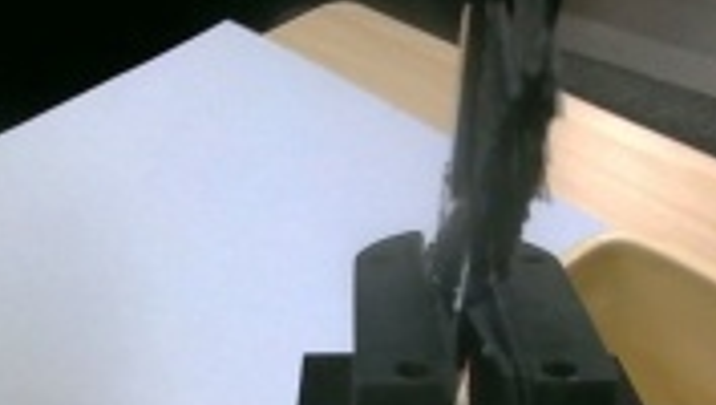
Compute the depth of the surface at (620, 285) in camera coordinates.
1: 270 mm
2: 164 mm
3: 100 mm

1

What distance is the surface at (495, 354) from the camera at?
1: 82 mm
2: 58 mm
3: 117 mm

1

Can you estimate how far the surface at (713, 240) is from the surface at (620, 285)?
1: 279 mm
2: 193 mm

2

